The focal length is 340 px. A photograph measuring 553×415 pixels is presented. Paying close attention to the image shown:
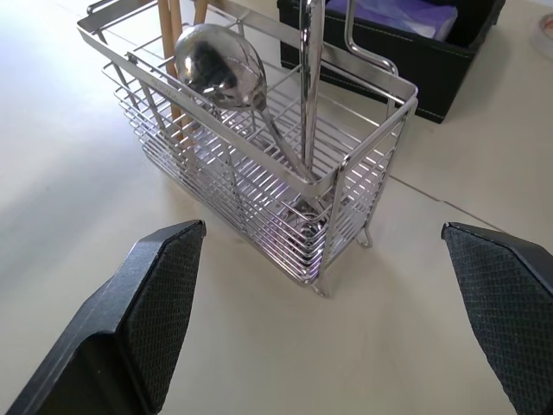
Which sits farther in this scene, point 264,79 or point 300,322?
point 300,322

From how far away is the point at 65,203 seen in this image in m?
0.31

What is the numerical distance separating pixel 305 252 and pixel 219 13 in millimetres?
176

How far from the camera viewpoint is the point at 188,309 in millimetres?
87

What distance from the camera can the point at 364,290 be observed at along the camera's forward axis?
25.5 cm

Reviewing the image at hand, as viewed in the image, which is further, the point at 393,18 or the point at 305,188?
the point at 393,18

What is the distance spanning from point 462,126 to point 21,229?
42.7 cm

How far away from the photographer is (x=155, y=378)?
6.6 cm

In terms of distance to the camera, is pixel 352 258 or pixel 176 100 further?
pixel 352 258

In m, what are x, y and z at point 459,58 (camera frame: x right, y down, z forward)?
(0.161, -0.129, 0.293)

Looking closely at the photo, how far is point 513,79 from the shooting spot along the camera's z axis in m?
0.38

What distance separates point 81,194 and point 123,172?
0.04 meters

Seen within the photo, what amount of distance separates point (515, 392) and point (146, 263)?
0.08m

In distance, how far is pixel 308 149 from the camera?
0.731 feet

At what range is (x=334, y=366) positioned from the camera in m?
0.23

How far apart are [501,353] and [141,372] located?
7.4cm

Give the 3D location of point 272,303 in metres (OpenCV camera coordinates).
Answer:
(0.000, 0.071, 0.251)

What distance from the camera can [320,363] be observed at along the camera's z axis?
0.23 meters

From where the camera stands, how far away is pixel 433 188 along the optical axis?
11.94 inches

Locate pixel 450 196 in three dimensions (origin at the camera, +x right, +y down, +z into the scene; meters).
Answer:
(0.155, -0.009, 0.297)

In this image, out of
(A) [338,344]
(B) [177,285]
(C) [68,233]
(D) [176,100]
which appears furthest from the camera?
(C) [68,233]

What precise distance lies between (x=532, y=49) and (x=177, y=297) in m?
0.52

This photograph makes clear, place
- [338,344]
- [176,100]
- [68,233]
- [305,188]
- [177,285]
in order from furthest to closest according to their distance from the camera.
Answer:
[68,233] → [338,344] → [176,100] → [305,188] → [177,285]
